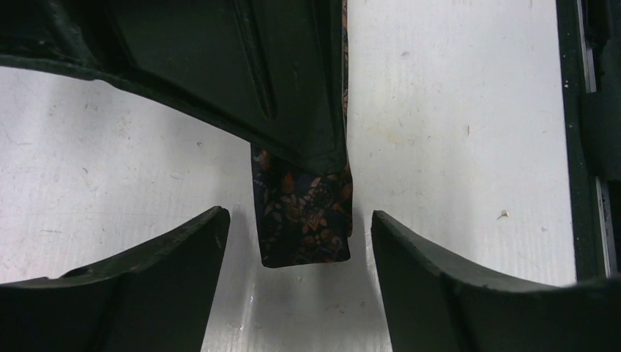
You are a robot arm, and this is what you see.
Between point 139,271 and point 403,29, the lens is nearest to point 139,271.
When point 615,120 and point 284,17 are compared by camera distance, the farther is point 615,120.
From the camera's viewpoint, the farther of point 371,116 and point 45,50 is point 371,116.
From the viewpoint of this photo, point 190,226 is 114 mm away.
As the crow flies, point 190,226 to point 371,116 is 115 mm.
